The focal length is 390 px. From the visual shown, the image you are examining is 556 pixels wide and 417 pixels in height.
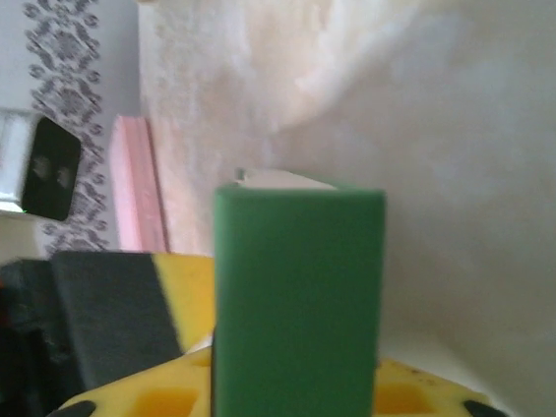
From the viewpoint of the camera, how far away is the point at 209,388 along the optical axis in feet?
0.218

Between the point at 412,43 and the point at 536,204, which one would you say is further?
the point at 412,43

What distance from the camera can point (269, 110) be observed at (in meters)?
0.173

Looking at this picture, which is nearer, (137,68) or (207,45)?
(207,45)

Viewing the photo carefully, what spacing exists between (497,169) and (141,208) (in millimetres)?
320

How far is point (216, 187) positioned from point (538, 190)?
0.184 metres

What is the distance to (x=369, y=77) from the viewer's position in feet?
0.384

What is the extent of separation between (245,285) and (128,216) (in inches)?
13.58

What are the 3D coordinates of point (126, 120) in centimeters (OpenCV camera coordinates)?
(-14.8, -8.6, 37.8)

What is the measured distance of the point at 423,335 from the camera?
10.5cm

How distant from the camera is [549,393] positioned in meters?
0.078

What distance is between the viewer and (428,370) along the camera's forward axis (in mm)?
105

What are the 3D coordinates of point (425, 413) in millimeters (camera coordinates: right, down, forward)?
(25, 35, 65)

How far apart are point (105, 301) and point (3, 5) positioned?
417 millimetres

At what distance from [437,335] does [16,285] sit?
0.138 m

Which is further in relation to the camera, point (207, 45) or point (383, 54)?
point (207, 45)

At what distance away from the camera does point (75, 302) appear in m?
0.122

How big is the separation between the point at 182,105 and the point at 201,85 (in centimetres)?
4.3

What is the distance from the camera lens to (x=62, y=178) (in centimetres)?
18.0

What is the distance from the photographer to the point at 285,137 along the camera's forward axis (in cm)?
16.2

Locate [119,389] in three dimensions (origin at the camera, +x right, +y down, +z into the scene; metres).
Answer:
(-0.028, 0.032, 0.067)

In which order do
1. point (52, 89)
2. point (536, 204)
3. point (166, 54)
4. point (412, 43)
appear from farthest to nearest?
1. point (52, 89)
2. point (166, 54)
3. point (412, 43)
4. point (536, 204)

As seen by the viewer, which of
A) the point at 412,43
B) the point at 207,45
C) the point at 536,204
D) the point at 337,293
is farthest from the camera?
the point at 207,45
